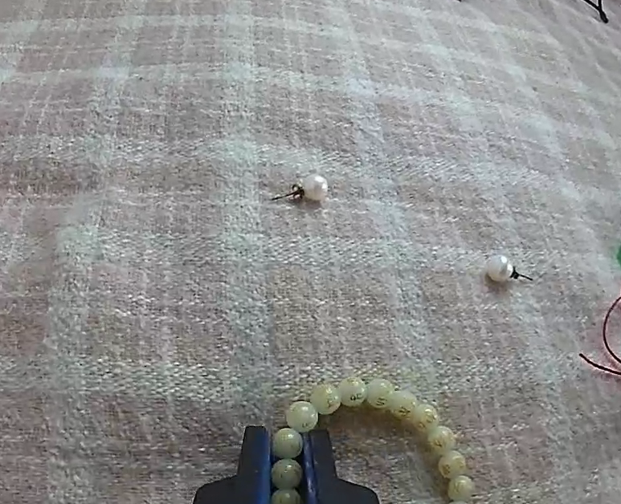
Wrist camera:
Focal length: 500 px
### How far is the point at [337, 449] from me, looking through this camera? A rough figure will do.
0.12 m.

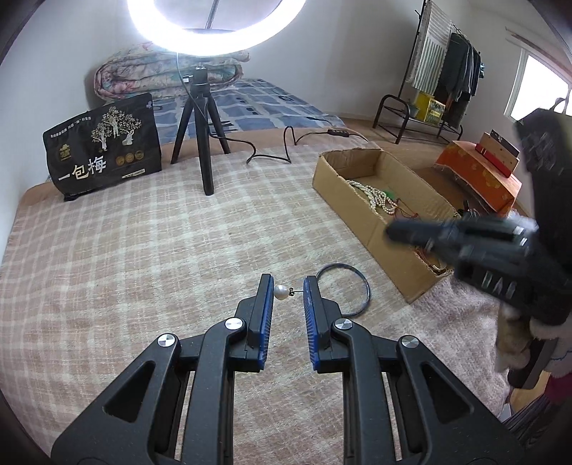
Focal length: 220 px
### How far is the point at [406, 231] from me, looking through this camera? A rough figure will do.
0.14 m.

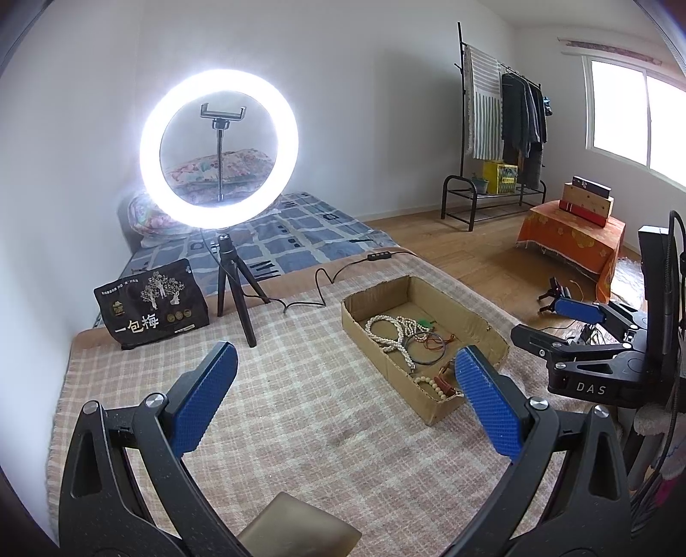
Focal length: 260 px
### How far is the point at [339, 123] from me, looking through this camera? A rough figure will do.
1.57 m.

